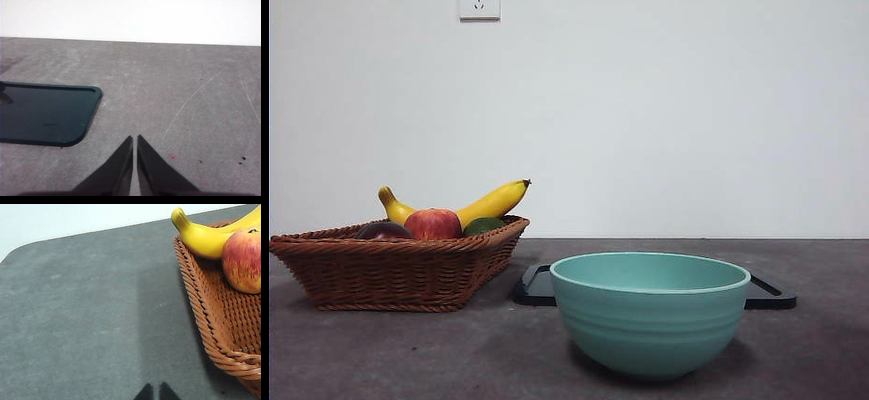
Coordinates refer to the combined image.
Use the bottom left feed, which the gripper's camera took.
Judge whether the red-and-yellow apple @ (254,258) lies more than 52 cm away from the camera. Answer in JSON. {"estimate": false}
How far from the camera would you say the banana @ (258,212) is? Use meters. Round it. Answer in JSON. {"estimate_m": 0.40}
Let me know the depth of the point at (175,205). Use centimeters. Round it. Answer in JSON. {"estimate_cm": 71}
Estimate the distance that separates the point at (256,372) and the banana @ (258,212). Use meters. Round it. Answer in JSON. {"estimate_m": 0.27}
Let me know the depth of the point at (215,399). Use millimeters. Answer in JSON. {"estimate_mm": 261}
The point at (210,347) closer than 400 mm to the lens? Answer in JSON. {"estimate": true}
